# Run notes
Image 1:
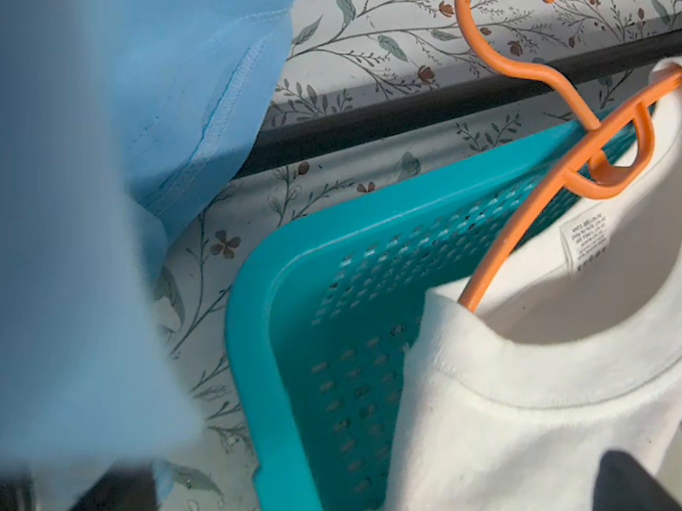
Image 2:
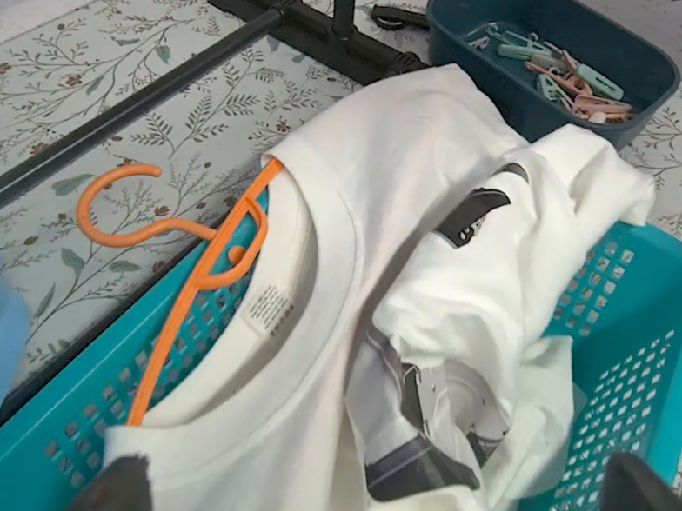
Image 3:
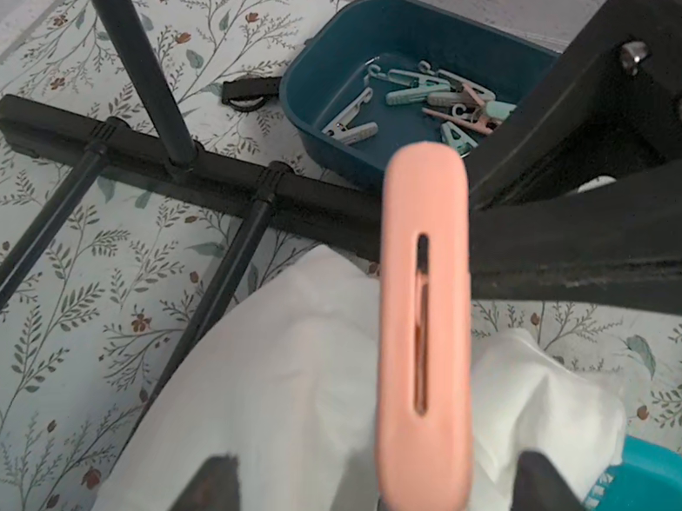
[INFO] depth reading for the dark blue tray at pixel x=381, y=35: 532 mm
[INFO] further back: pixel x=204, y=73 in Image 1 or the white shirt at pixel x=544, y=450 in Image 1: pixel x=204, y=73 in Image 1
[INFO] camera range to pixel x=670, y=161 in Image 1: 257 mm
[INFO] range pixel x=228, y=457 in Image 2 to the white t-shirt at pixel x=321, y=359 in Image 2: 55 mm
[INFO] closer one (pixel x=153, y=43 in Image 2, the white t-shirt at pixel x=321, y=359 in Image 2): the white t-shirt at pixel x=321, y=359 in Image 2
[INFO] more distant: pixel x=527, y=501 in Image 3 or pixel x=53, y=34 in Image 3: pixel x=53, y=34 in Image 3
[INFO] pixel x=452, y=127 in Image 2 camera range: 382 mm
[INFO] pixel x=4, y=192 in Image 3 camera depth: 526 mm
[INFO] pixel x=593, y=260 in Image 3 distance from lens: 100 mm
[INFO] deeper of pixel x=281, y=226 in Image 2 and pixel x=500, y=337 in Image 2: pixel x=281, y=226 in Image 2
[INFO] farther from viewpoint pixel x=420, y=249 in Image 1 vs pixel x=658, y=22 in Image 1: pixel x=658, y=22 in Image 1
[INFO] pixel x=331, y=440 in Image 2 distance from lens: 277 mm
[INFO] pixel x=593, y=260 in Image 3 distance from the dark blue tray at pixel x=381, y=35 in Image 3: 476 mm
